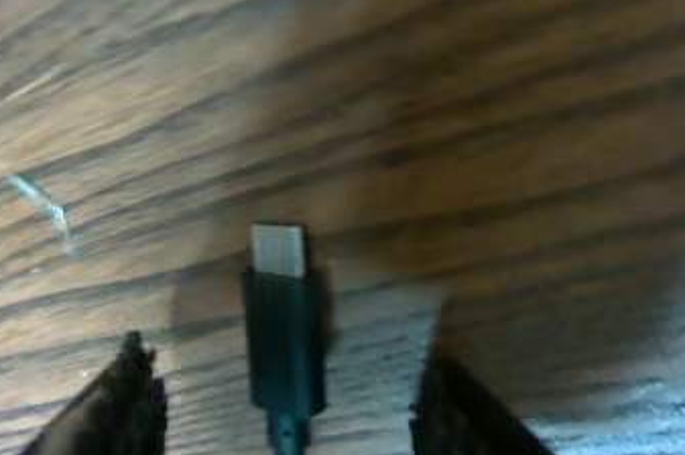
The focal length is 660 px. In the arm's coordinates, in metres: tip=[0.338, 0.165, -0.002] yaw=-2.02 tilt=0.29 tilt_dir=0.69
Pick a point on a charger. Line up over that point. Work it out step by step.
Charger: at (279, 317)
Going straight down, the gripper lands at: (303, 389)
Error right in the picture ≈ -0.003 m
Error up in the picture ≈ 0.011 m
Picture right, in the arm's axes = (cos(yaw), sin(yaw)) = (cos(-2.02), sin(-2.02)) = (-0.434, -0.901)
Picture up, in the arm's axes = (-sin(yaw), cos(yaw)) = (0.901, -0.434)
Move = error right × picture right + error up × picture up = -0.003 × (-0.434, -0.901) + 0.011 × (0.901, -0.434) = (0.011, -0.002) m
Target = tip + move = (0.338, 0.165) + (0.011, -0.002) = (0.349, 0.163) m
Distance to move = √(0.011² + (-0.002)²) = 0.011 m
Lined up to begin with (within 0.02 m)? 0.011 < 0.02, so yes
